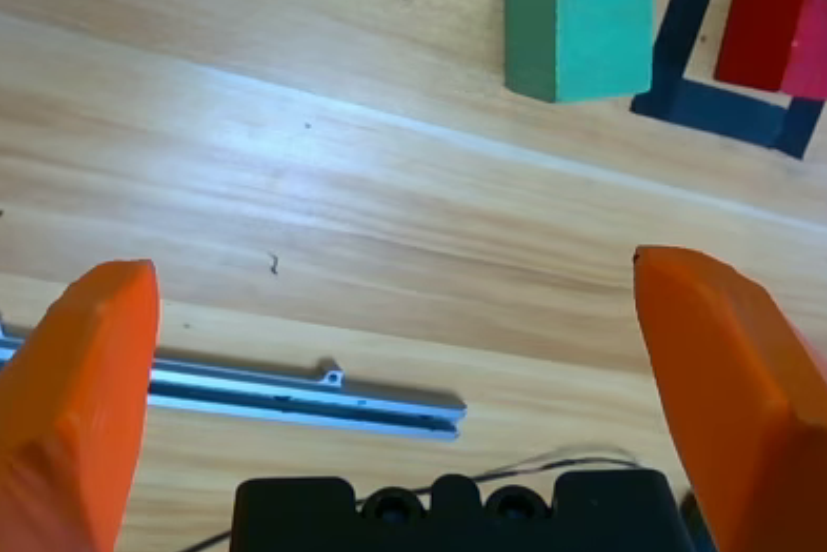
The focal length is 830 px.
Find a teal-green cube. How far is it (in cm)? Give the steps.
Position in the image: (575, 41)
Edge pixels: (506, 43), (651, 43)
Apparent size = 651 - 506 = 145 px
True size ≈ 5.4 cm
Depth = focal length × true size / apparent size = 830 × 5.4 / 145 = 30.9 cm
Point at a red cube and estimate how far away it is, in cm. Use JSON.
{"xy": [796, 43], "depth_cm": 32.2}
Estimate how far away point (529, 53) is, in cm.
31.5
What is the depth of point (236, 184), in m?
0.319
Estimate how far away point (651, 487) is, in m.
0.079
